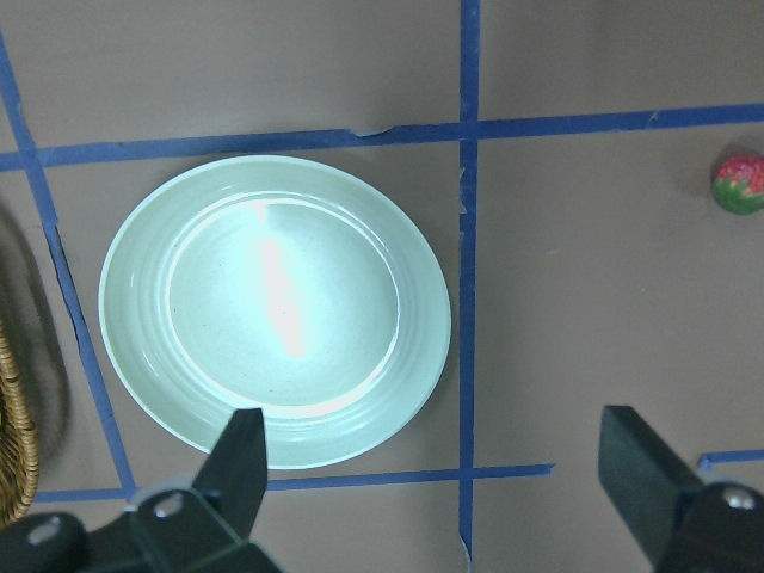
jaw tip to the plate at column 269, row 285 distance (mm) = 191
